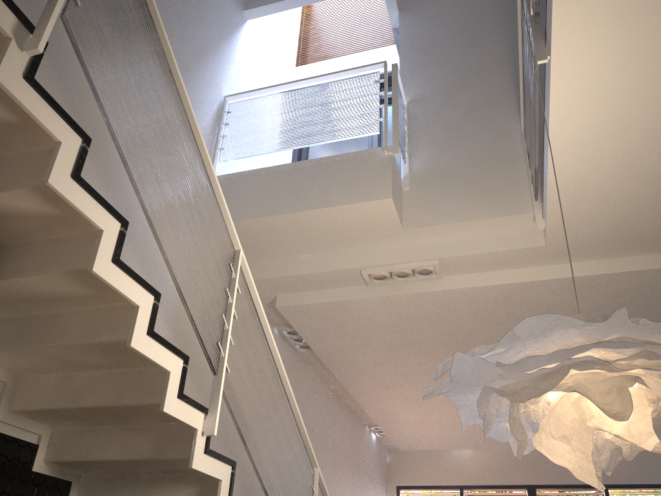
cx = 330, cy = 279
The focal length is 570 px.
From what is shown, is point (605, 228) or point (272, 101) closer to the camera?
point (605, 228)

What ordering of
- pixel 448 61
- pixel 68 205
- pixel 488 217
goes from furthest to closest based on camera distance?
pixel 448 61 → pixel 488 217 → pixel 68 205

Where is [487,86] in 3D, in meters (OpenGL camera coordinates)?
(1.40, 1.72, -5.10)

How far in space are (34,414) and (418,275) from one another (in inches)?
121

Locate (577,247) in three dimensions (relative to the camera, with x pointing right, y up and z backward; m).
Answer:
(1.89, 0.24, -4.38)

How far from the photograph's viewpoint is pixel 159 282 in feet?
13.2

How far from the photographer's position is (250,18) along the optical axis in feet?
20.0

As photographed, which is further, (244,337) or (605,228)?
(605,228)

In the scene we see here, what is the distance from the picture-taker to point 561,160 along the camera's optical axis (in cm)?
354

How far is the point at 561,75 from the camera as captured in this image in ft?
9.78

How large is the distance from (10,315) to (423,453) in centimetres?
877

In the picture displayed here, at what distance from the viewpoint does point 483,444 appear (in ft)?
30.6

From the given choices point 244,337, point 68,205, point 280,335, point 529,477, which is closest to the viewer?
point 68,205

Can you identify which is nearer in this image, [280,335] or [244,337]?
[244,337]

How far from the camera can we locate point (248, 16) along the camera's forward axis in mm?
6092

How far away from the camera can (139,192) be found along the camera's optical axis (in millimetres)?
2273

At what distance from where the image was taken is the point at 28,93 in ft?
6.03

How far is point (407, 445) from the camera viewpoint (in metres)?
9.67

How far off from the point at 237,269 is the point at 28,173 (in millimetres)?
1202

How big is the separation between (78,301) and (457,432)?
24.3 feet

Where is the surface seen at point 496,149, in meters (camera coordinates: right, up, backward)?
(1.37, 1.08, -4.74)

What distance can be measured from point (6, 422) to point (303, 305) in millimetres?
2864

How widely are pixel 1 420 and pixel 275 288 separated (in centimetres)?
281
